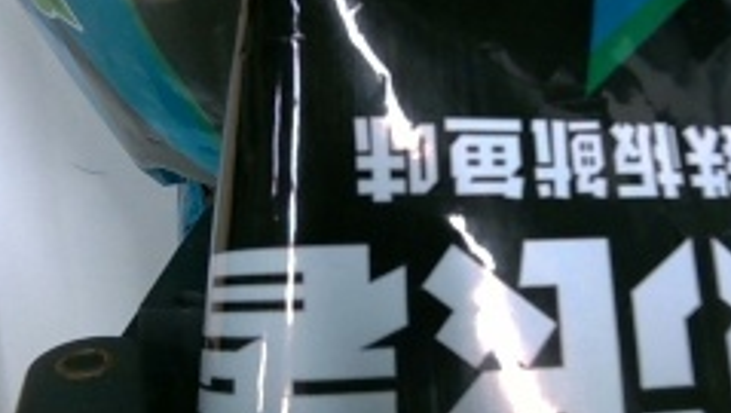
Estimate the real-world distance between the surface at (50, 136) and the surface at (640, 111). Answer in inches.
5.3 inches
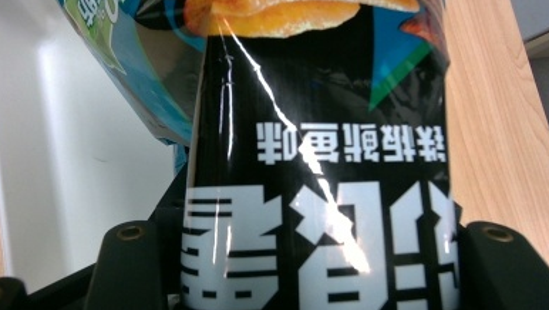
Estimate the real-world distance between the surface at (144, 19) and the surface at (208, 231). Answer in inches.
1.8 inches
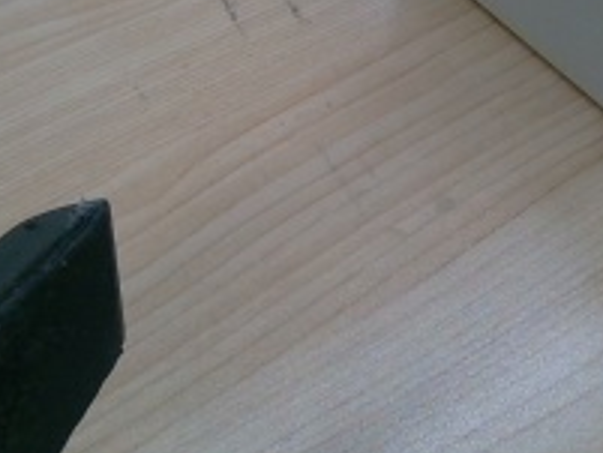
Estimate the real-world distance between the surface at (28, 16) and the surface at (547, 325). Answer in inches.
9.1 inches
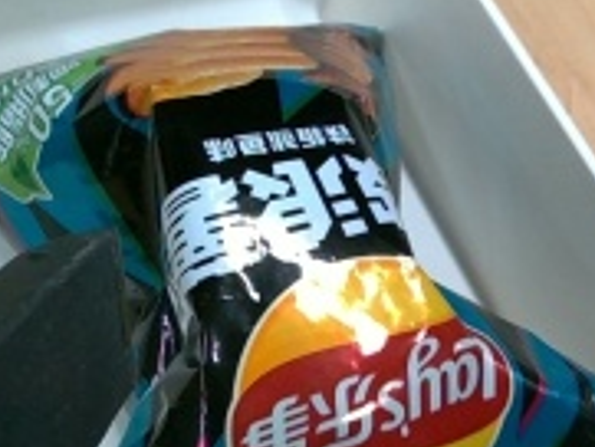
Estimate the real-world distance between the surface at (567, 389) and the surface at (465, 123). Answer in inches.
4.8 inches
